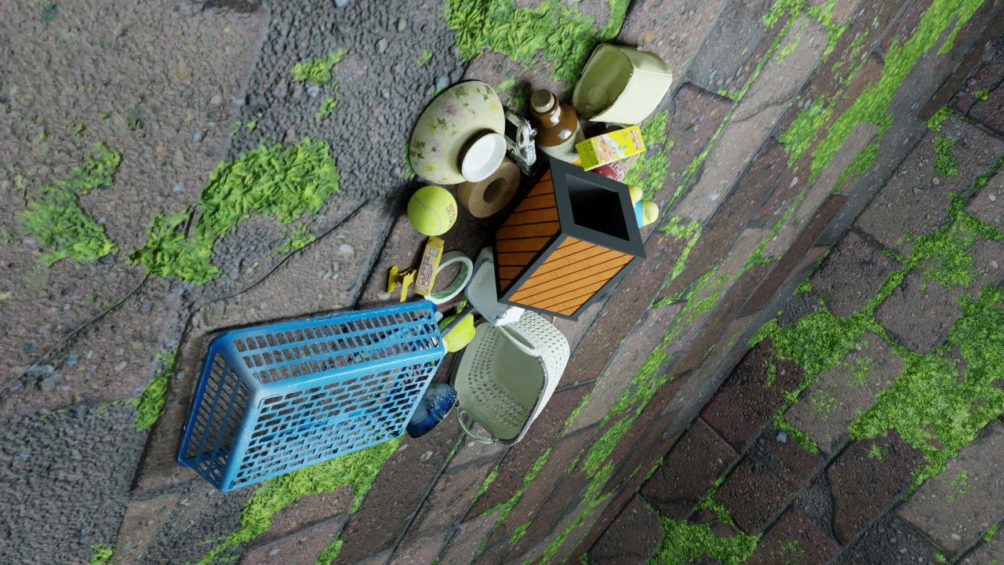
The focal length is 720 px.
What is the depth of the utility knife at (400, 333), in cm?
114.3
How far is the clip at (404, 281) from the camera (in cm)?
104.4
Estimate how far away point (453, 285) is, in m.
1.107
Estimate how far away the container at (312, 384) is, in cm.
103.4
